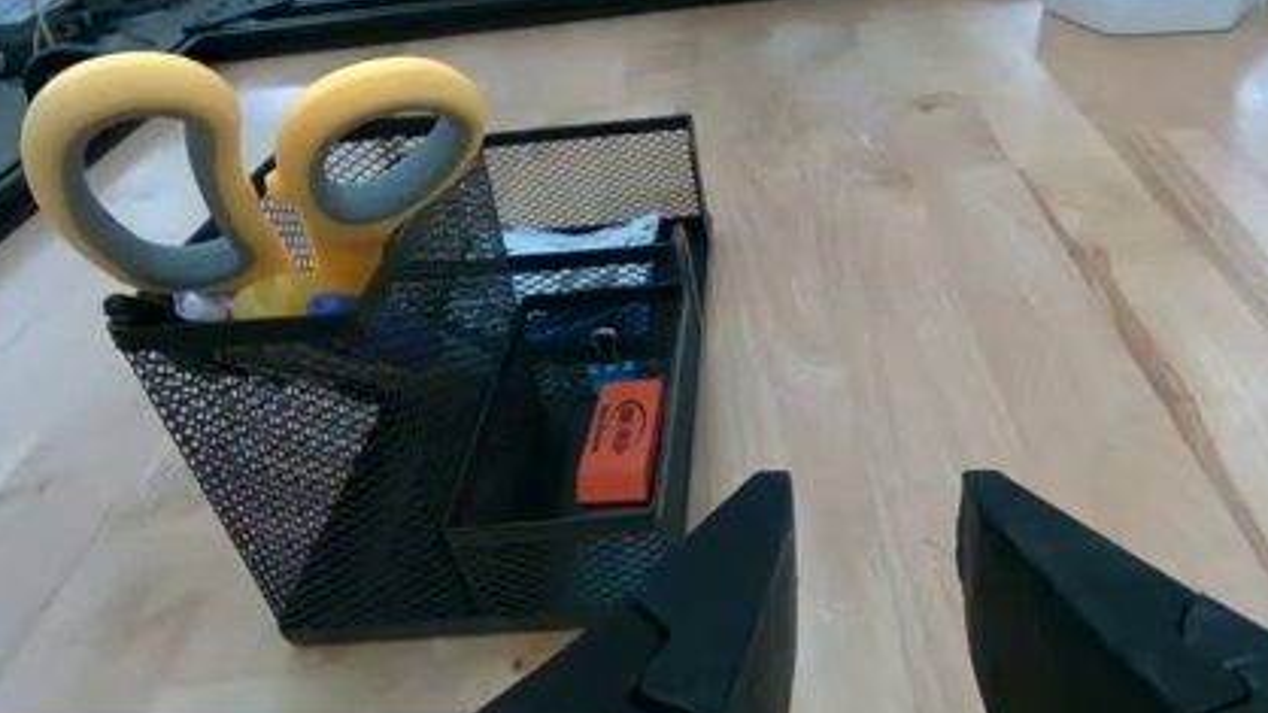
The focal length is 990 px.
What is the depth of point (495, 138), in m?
0.393
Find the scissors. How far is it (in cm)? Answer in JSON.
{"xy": [116, 89], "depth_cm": 16.6}
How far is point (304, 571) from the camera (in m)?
0.241
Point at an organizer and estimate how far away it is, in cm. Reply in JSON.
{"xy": [374, 426], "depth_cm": 22.1}
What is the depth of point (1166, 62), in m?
0.524
